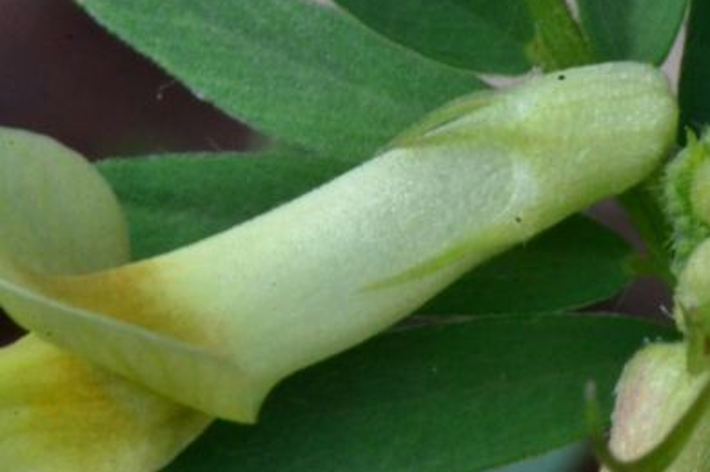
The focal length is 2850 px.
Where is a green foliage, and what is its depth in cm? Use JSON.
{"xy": [287, 177], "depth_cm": 10.2}
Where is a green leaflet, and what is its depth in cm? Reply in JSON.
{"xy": [400, 411], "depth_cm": 9.9}
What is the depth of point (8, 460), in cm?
9.4
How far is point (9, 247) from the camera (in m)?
0.094
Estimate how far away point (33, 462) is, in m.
0.094
